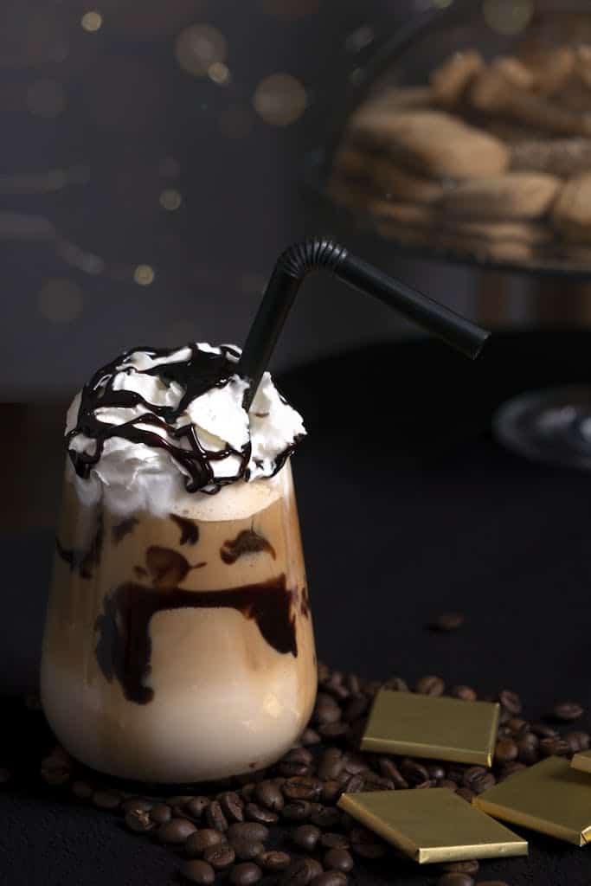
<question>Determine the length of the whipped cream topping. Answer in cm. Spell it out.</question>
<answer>seven centimetres</answer>
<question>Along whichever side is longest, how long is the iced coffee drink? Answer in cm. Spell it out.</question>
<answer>thirteen centimetres</answer>
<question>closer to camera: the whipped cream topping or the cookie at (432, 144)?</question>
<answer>the whipped cream topping</answer>
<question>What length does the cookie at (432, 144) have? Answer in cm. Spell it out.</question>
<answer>seven centimetres</answer>
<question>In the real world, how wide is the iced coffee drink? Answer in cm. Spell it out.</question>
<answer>seven centimetres</answer>
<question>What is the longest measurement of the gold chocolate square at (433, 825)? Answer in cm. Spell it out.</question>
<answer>six centimetres</answer>
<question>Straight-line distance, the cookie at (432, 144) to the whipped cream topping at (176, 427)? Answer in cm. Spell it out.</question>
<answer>thirty-four centimetres</answer>
